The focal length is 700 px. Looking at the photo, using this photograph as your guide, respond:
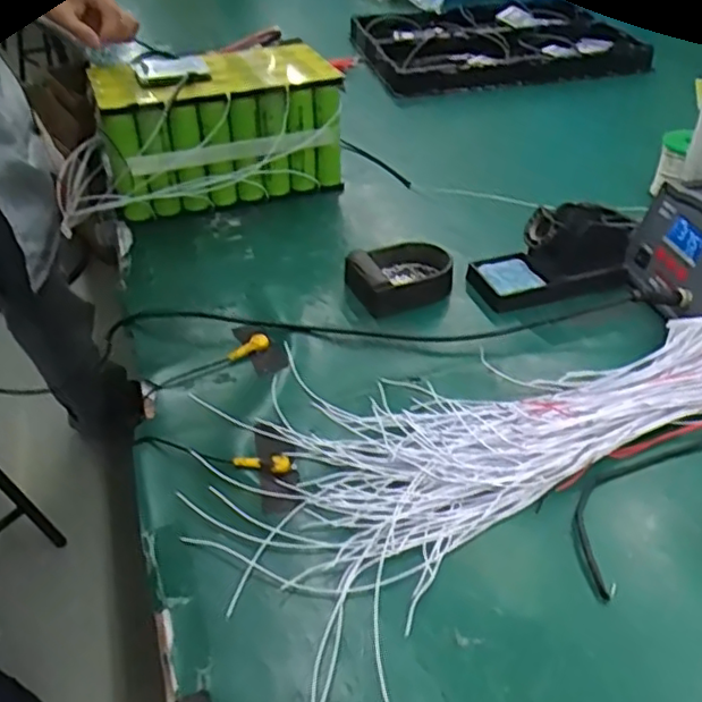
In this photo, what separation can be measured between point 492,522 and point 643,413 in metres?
0.155

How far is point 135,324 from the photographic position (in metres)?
0.683

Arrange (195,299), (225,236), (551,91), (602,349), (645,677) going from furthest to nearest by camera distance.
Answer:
1. (551,91)
2. (225,236)
3. (195,299)
4. (602,349)
5. (645,677)

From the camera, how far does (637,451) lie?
1.773 feet

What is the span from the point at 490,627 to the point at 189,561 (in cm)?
20.1

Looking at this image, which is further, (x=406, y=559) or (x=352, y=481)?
(x=352, y=481)

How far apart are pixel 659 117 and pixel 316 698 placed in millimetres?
1181

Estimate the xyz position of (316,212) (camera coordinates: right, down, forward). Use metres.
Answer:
(-0.042, -0.172, 0.871)

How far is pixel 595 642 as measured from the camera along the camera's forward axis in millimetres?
433

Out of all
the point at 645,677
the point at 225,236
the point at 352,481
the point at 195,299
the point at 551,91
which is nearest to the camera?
the point at 645,677

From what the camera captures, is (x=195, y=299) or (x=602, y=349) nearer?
(x=602, y=349)

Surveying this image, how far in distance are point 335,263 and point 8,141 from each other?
473 mm

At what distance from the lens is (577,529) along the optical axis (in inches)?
19.40

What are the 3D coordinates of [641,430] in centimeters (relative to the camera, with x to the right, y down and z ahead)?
(22.3, 6.1, 53.9)

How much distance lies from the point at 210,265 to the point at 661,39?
919 millimetres

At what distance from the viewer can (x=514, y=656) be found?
0.426 m

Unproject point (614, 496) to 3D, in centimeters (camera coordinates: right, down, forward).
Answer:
(19.3, 10.6, 51.5)

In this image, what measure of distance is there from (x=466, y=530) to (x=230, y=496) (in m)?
0.170

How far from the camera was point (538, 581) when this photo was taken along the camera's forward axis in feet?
1.519

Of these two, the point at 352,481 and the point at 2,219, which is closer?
the point at 352,481

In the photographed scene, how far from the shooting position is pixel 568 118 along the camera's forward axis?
3.856 ft

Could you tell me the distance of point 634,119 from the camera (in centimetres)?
122.6

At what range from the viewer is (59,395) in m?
1.308
